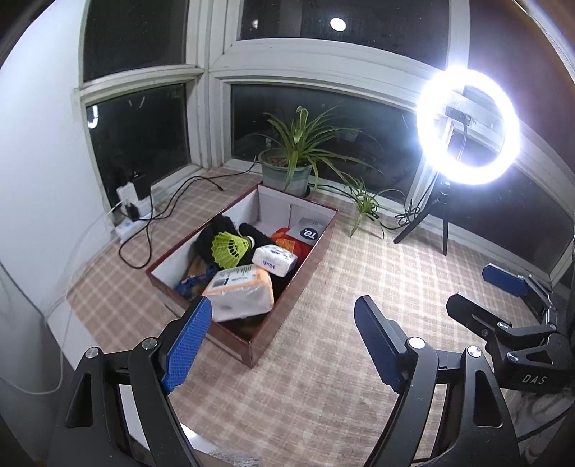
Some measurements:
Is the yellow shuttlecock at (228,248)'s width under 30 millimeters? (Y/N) N
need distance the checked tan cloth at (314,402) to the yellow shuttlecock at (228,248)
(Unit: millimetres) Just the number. 272
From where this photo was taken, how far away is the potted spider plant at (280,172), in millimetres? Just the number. 520
